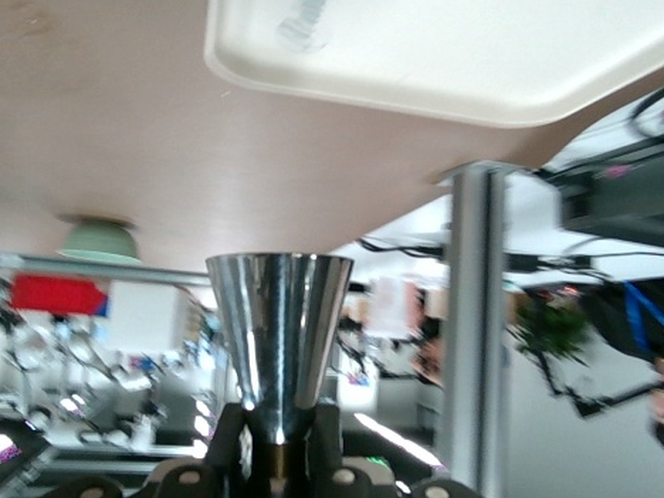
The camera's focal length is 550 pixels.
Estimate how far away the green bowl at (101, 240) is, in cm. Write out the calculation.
Physical size ≈ 10.8 cm
Edge pixels: (67, 238), (134, 244)
Size in pixels = √((134 − 67)² + (244 − 238)²) = 67 px
Distance = focal length × physical size ÷ size in pixels = 550 × 10.8 ÷ 67 = 88.7 cm
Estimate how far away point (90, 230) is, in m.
0.902
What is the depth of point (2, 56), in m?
0.344
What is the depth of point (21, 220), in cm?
95.9
